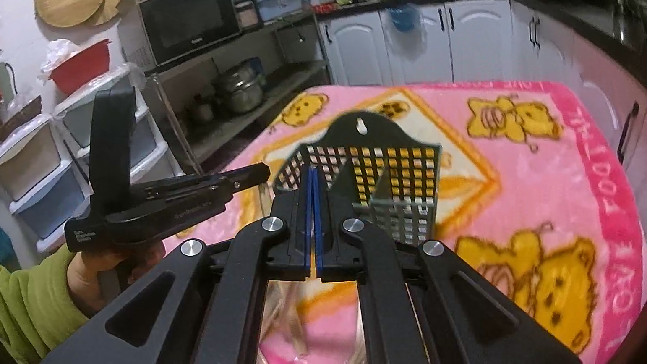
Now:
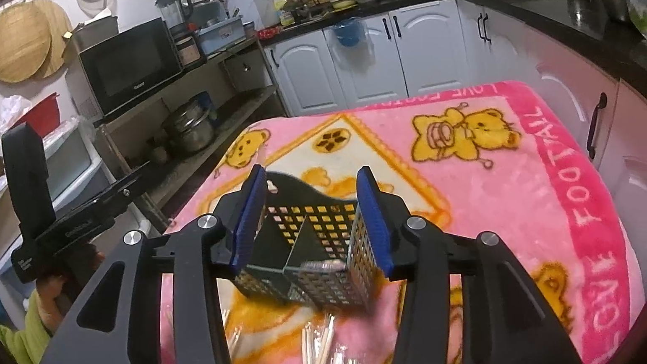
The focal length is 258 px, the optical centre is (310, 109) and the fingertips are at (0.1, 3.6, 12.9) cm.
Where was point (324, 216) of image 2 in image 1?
[404, 160]
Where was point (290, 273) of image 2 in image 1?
[373, 207]
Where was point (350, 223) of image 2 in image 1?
[425, 169]
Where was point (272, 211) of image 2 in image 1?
[354, 154]
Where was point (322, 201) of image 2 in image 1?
[407, 143]
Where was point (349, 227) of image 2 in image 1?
[423, 173]
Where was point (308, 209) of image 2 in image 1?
[391, 152]
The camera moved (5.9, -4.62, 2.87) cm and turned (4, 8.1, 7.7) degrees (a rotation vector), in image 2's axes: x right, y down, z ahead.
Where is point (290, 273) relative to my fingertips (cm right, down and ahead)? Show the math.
In image 1: (373, 207)
Lens distortion: too large to triangulate
Depth: about 19.5 cm
Right of the camera: about -1.8 cm
Down from the camera: about 14.5 cm
Offset = (right, down, depth) - fingertips = (-1.8, 14.5, 19.5) - (0.1, 3.6, 12.9) = (-1.9, 10.9, 6.6) cm
If I closed now, would that point be between the fingertips? no
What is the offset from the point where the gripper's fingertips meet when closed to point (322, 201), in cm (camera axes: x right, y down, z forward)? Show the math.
In image 1: (407, 143)
Lens distortion: too large to triangulate
Depth: about 24.1 cm
Right of the camera: about 1.2 cm
Down from the camera: about 9.0 cm
Offset = (right, down, depth) - fingertips = (1.2, 9.0, 24.1) - (0.1, 3.6, 12.9) = (1.1, 5.4, 11.2) cm
If I closed now, would that point be between the fingertips? no
